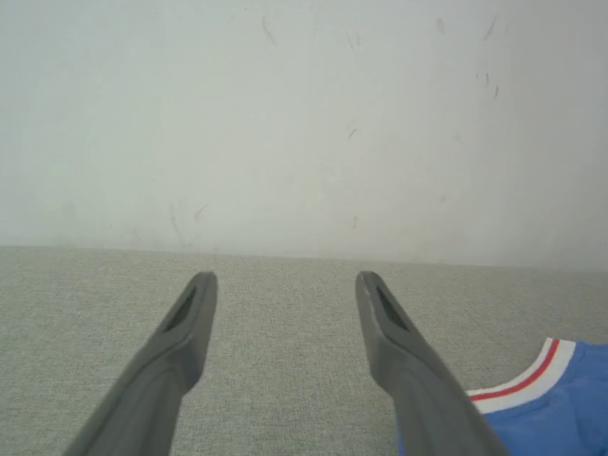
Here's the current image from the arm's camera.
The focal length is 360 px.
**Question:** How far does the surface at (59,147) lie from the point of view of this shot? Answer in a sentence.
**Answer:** I'd estimate 455 mm.

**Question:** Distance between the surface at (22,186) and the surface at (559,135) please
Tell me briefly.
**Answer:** roughly 744 mm

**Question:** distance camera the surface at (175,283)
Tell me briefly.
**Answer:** 331 mm from the camera.

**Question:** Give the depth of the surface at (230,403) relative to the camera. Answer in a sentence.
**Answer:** It's about 214 mm away.

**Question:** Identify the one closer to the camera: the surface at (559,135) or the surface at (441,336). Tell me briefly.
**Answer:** Should be the surface at (441,336).

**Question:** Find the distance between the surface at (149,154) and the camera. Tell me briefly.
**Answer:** Looks like 472 mm.

